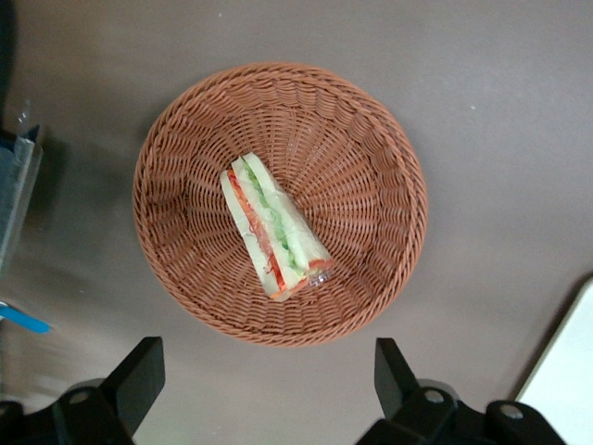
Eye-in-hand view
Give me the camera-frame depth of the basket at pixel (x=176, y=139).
It's 35.5 cm away.

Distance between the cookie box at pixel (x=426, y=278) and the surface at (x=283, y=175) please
The camera can't see the cookie box from here.

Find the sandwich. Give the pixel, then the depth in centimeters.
(x=273, y=227), 32.0 cm

